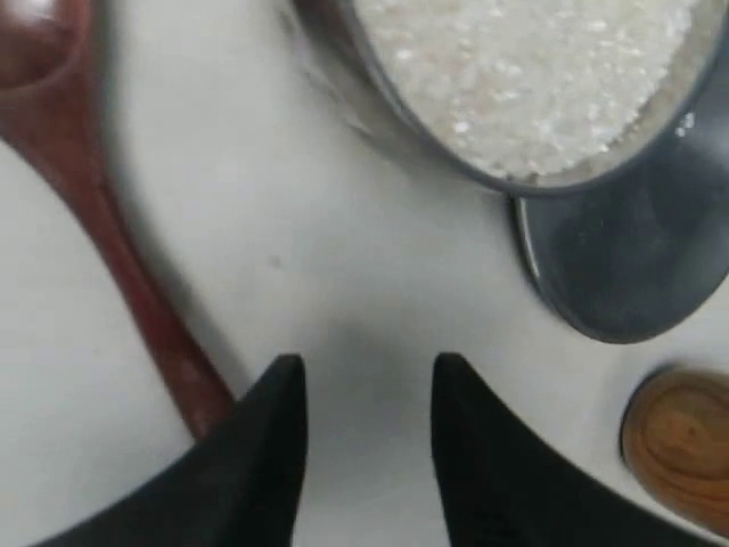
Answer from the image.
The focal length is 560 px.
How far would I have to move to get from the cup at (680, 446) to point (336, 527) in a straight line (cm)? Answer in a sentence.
It comes to 17.2 cm.
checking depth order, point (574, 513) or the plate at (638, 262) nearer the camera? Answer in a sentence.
That would be point (574, 513).
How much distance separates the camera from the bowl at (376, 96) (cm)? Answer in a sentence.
It's 9.7 cm away.
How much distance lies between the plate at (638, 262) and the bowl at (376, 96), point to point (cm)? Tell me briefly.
Around 21.4 cm, point to point.
